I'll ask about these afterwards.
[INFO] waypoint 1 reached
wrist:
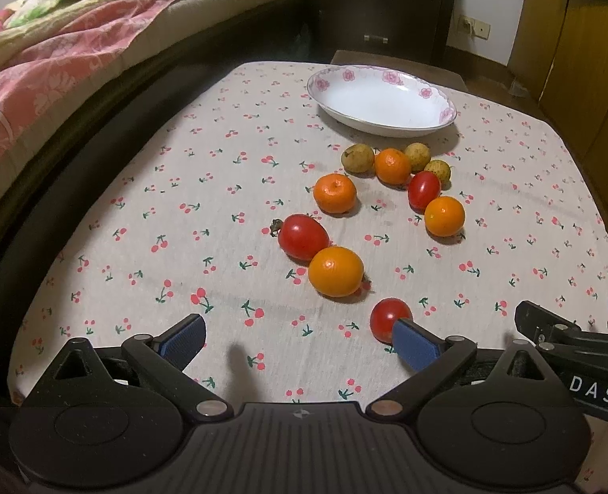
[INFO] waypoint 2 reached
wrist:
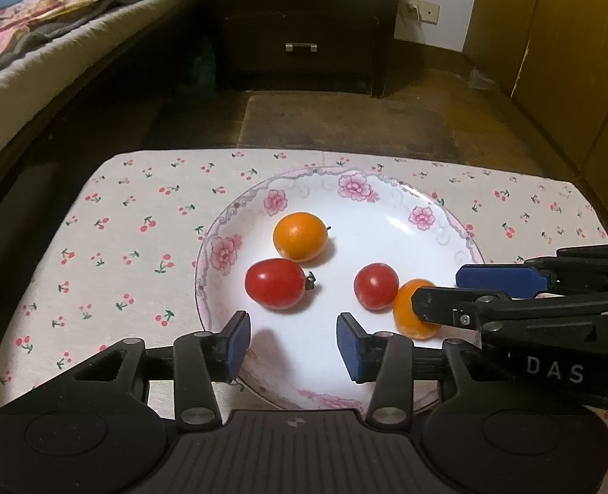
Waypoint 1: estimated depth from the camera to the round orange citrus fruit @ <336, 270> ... 182 millimeters.
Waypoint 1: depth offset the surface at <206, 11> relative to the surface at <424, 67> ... -151 millimeters.
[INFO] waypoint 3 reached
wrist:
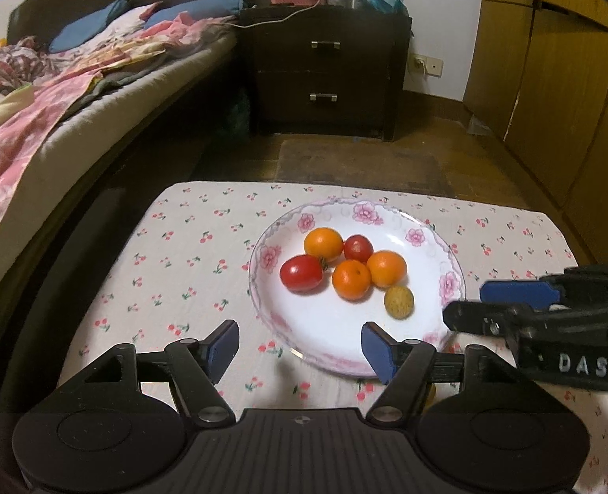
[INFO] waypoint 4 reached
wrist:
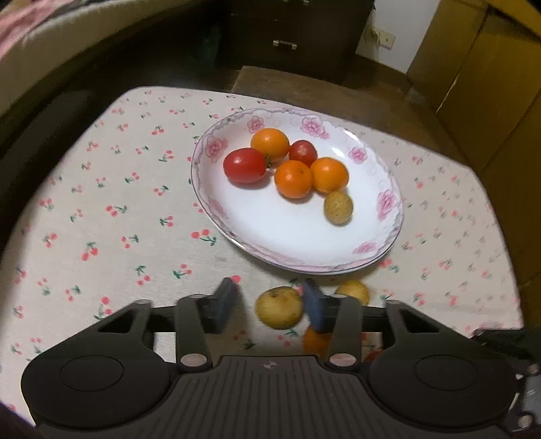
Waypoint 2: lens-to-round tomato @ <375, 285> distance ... 191 millimeters.
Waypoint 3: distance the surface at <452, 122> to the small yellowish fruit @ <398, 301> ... 1426 millimeters.
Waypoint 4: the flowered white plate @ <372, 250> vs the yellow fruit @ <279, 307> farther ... The flowered white plate.
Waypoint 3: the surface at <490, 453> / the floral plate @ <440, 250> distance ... 242 millimeters.
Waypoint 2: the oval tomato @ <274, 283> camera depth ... 187 millimeters.
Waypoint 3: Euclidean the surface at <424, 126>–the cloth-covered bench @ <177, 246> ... 1270 millimeters.
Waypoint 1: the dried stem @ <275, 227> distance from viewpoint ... 226 millimeters.
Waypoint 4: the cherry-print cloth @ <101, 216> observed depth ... 177 millimeters.
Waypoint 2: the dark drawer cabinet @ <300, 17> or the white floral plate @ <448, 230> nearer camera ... The white floral plate.
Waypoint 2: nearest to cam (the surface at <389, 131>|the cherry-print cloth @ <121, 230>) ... The cherry-print cloth @ <121, 230>.
